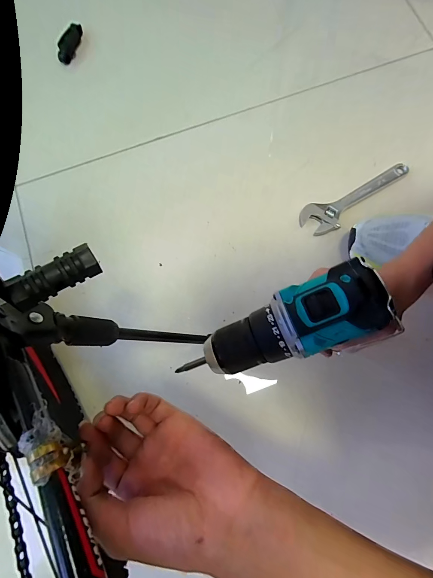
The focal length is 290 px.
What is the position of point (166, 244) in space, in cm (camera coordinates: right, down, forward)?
(-8.1, -7.2, 47.1)

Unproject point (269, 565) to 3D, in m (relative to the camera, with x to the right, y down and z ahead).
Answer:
(0.029, 0.152, 0.162)

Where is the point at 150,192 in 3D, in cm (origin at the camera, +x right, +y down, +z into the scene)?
(-11.1, -16.2, 49.2)

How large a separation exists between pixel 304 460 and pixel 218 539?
0.915 ft

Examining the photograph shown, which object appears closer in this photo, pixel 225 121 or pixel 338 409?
pixel 338 409

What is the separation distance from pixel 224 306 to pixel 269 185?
228 mm

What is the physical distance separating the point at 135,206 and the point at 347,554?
0.481 metres

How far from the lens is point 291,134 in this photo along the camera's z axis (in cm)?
52.1

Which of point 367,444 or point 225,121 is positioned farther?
point 225,121

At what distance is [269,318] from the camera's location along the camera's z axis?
234 mm

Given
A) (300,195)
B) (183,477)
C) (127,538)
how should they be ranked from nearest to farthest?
(127,538) < (183,477) < (300,195)

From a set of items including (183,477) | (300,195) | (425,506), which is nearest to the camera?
(183,477)

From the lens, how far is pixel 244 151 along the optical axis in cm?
50.8

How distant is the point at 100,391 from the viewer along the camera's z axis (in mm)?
417

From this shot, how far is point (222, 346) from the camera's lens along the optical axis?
25.3 cm

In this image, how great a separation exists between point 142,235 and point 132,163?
0.431ft

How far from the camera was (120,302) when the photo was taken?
1.448 feet

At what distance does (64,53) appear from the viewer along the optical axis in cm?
53.7

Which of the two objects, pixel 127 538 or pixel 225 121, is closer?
pixel 127 538

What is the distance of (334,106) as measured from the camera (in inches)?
20.70

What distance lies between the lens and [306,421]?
0.421 metres

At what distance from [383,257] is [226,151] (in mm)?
304

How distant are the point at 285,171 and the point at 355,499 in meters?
0.497
